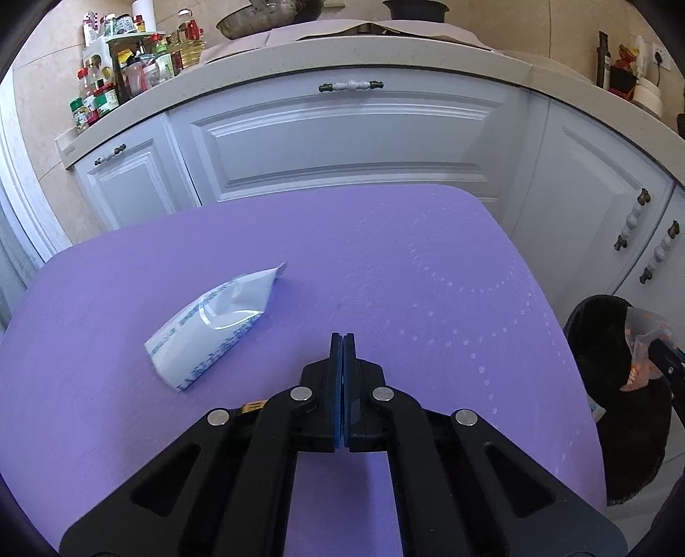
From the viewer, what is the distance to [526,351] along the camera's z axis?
0.126 meters

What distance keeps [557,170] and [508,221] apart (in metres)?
0.241

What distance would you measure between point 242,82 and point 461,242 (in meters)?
0.474

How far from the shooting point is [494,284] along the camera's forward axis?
0.163m

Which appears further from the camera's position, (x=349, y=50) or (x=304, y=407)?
(x=349, y=50)

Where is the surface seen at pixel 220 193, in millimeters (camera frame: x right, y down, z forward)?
(-296, -201, 562)

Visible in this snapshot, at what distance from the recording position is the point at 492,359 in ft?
0.416

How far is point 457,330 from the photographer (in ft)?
0.466

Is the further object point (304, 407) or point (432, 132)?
point (432, 132)

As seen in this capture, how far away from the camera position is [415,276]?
0.173 m

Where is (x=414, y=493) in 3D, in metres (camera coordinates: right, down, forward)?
(0.015, 0.046, 0.040)

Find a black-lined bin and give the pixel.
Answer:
[600, 325]

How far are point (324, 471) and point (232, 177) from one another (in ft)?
1.949

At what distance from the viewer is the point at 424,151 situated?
1.672ft

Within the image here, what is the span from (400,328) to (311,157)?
0.473 metres

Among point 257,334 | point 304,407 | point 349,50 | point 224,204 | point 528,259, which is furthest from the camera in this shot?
point 528,259

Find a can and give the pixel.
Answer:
[254,404]

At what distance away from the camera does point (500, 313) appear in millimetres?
146

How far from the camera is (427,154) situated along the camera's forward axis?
0.515 meters
